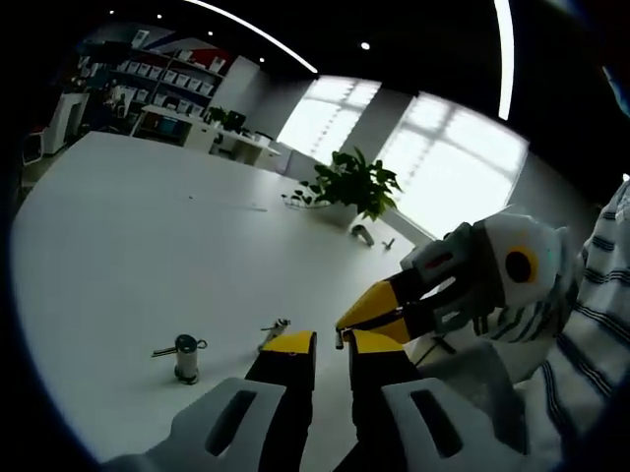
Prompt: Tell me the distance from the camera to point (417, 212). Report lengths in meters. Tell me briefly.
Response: The camera depth at point (417, 212) is 2.38 meters.

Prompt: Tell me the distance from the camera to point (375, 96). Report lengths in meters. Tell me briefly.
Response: The camera depth at point (375, 96) is 2.68 meters.

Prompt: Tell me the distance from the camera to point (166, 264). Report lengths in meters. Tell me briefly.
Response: The camera depth at point (166, 264) is 0.24 meters.

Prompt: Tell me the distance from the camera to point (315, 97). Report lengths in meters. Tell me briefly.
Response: The camera depth at point (315, 97) is 3.55 meters.

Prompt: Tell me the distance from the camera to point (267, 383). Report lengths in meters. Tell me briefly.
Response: The camera depth at point (267, 383) is 0.06 meters.

